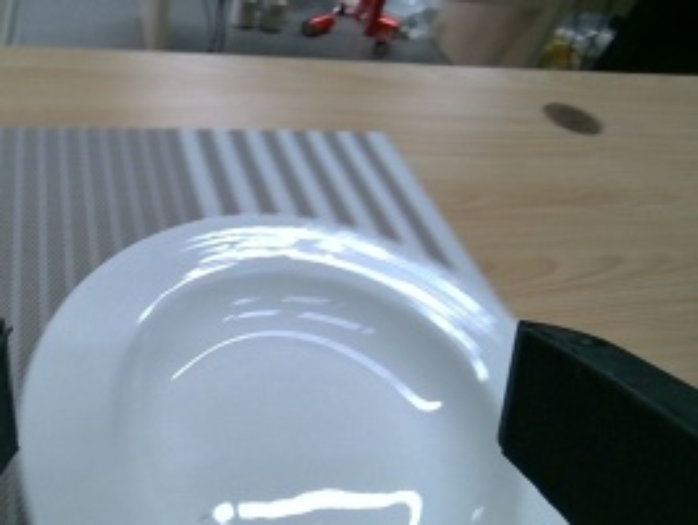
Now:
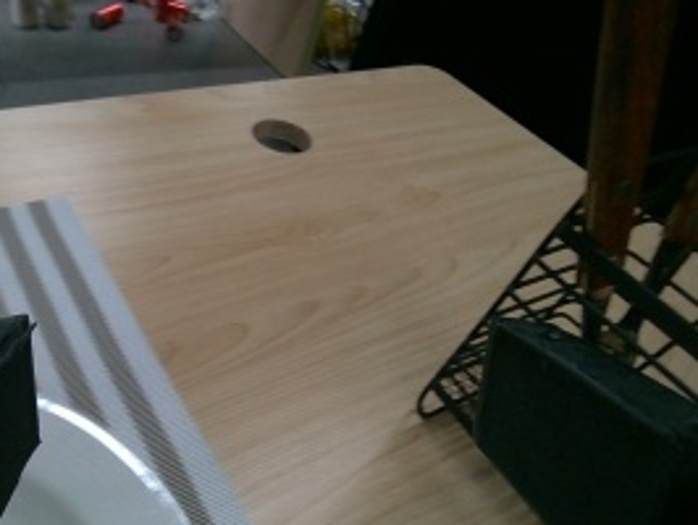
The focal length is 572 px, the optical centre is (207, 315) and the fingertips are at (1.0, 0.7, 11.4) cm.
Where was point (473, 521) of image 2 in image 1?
out of view
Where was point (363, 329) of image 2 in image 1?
[669, 289]
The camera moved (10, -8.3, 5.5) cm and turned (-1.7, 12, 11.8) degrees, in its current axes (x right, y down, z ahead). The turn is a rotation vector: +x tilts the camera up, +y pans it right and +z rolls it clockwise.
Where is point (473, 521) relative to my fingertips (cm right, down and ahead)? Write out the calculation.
Same point in image 1: out of view, so can't triangulate
Estimated depth: about 26.0 cm
Right of the camera = (x - centre x) * depth / focal length = (473 - 207) * 26.0 / 572 = 12.1 cm
Down from the camera = (y - centre y) * depth / focal length = (521 - 315) * 26.0 / 572 = 9.4 cm
From the fingertips = (right, down, depth) - fingertips = (12.1, 9.4, 26.0) - (1.0, 0.7, 11.4) = (11.1, 8.7, 14.6) cm
Between the fingers? no
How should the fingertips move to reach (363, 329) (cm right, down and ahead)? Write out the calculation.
Same point in image 1: (669, 289)
Lens distortion: small
With the camera's turn undone = (669, 289) rotated by (1.7, -12, -11.8) degrees = (485, 205)
Parallax in y = 205 - 329 = -124 px
Pixels from centre = 205 - 315 = -110 px
Depth = (focal length * move down - pixels from centre * move ahead) / parallax = (572 * (-8.3) - (-110) * 5.5) / (-124) = (-4747.6 - (-605)) / (-124) = -4142.6 / (-124) = 33.4 cm
Right of the camera = (x - centre x) * depth / focal length = (363 - 207) * 33.4 / 572 = 9.1 cm
Down from the camera = (y - centre y) * depth / focal length = (329 - 315) * 33.4 / 572 = 0.8 cm
From the fingertips = (right, down, depth) - fingertips = (9.1, 0.8, 33.4) - (1.0, 0.7, 11.4) = (8.1, 0.1, 22.0) cm
Between the fingers? no
